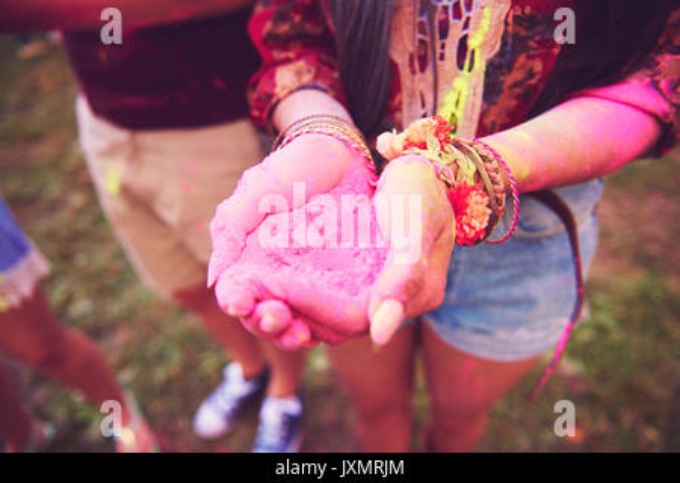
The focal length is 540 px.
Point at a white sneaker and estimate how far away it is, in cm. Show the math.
Position in the image: (227, 402)
Edges: (198, 435), (265, 370)
Apparent size = sqrt((265 - 198)^2 + (435 - 370)^2) = 93 px
Actual size ≈ 22.7 cm
Distance from the camera = focal length * actual size / apparent size = 540 * 22.7 / 93 = 131.8 cm
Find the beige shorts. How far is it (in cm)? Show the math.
Position in the image: (166, 190)
Edges: (154, 132), (185, 287)
Apparent size = sqrt((185 - 154)^2 + (287 - 132)^2) = 158 px
Actual size ≈ 28.4 cm
Distance from the camera = focal length * actual size / apparent size = 540 * 28.4 / 158 = 97.1 cm
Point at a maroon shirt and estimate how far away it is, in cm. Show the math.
Position in the image: (168, 73)
Edges: (77, 77), (257, 67)
Apparent size = sqrt((257 - 77)^2 + (77 - 67)^2) = 180 px
Actual size ≈ 27.9 cm
Distance from the camera = focal length * actual size / apparent size = 540 * 27.9 / 180 = 83.7 cm
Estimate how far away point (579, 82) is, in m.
0.624
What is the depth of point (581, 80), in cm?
62.3
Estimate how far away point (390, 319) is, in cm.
47.7
